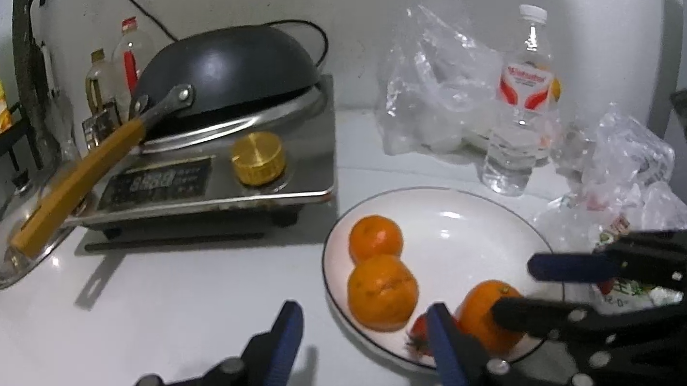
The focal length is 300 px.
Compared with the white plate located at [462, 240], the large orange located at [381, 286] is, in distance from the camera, closer.
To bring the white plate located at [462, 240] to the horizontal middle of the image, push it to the left.
